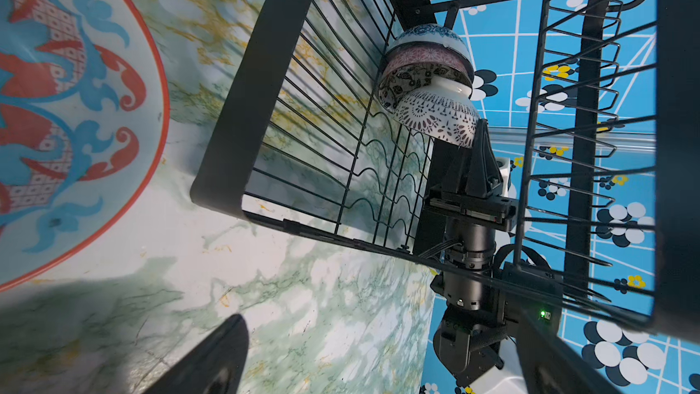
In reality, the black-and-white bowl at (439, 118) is 8.8 centimetres wide.
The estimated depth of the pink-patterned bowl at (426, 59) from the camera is 30.9 centimetres.
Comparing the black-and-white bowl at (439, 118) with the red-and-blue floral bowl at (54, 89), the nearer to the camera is the red-and-blue floral bowl.
